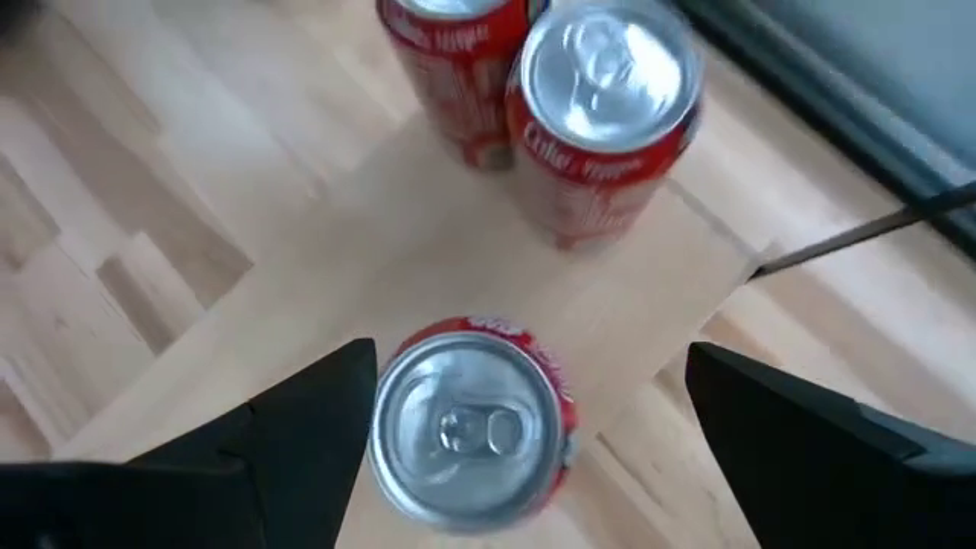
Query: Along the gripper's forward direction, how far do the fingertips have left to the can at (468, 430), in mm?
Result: 13 mm.
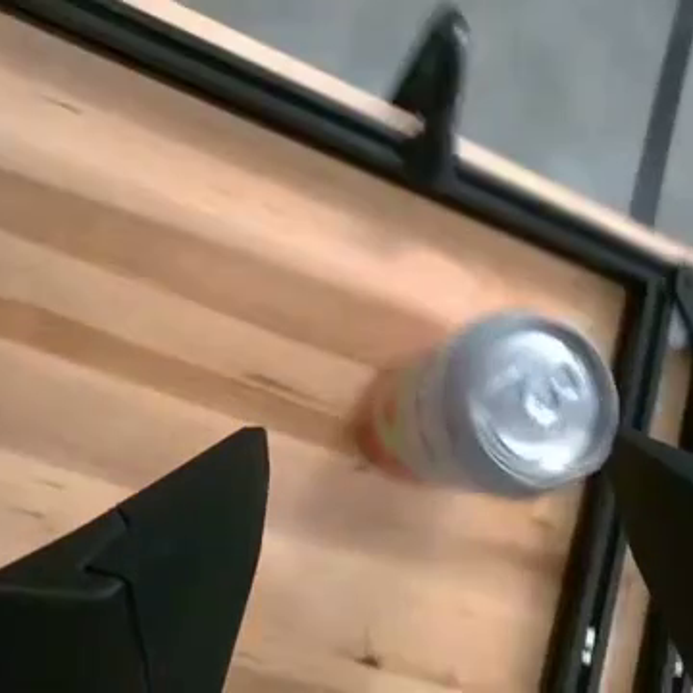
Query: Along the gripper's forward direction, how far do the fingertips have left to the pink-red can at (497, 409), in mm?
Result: 84 mm.
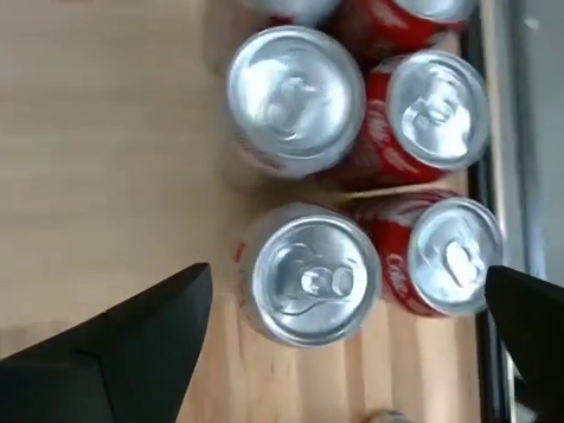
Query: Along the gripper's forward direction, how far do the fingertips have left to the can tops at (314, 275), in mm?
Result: 43 mm.
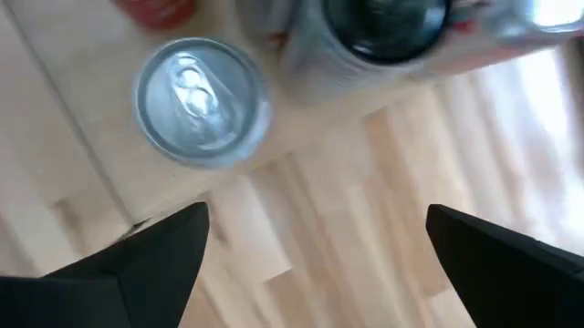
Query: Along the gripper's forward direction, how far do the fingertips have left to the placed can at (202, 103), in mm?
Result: 37 mm.
